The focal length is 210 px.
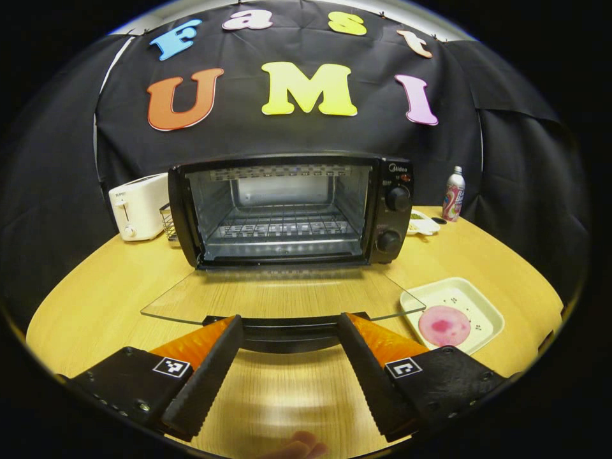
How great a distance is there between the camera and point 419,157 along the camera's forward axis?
2.181ft

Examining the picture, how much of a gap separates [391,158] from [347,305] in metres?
0.22

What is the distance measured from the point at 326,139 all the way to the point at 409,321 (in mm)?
623

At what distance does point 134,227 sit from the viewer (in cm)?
35.1

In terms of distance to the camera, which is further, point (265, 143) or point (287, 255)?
point (265, 143)

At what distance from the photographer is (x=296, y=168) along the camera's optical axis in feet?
0.76

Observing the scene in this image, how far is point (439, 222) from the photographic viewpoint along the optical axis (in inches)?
19.16

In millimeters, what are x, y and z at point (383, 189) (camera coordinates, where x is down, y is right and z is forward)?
(-57, 98, 239)

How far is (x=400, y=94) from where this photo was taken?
0.56 m

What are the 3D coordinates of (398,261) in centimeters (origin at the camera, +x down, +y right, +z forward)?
(6.3, 16.2, 32.8)

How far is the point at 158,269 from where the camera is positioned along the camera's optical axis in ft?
0.96

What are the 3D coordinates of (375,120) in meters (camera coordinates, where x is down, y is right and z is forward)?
(-0.441, 0.252, 0.600)

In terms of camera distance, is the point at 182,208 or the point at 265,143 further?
the point at 265,143

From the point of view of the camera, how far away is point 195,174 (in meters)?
0.23

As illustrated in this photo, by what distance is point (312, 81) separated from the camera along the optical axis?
534 mm

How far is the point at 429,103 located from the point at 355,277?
85.8 centimetres

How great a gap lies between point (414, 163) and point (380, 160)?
58.7 centimetres

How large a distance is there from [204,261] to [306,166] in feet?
0.70

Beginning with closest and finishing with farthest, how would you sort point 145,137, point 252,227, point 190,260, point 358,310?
1. point 358,310
2. point 190,260
3. point 252,227
4. point 145,137

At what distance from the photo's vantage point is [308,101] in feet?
1.84

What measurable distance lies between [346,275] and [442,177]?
735 mm

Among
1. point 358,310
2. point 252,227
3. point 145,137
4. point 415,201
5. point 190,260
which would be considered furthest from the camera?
point 415,201

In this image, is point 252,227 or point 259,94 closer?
point 252,227
